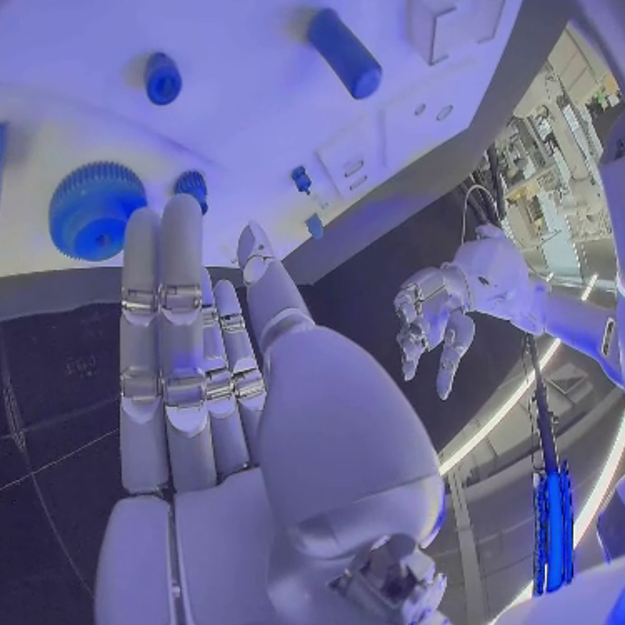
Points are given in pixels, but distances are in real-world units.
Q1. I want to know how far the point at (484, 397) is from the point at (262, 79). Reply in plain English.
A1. 68.0in

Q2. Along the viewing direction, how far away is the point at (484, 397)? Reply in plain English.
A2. It's roughly 48.3in from the lens.

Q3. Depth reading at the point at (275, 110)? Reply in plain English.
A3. Its depth is about 4.5in.

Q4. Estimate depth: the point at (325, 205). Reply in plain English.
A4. Roughly 11.7in from the viewpoint.

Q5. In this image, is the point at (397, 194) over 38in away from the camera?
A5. Nope

